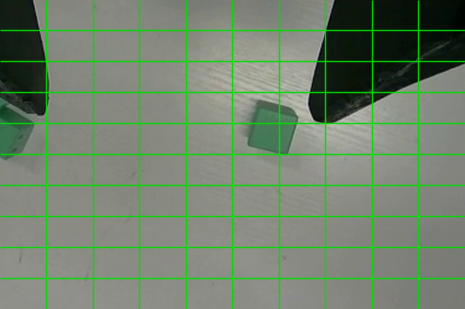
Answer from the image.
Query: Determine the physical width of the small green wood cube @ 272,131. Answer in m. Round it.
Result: 0.03 m.
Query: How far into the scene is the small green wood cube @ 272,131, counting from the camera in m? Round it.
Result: 0.34 m.
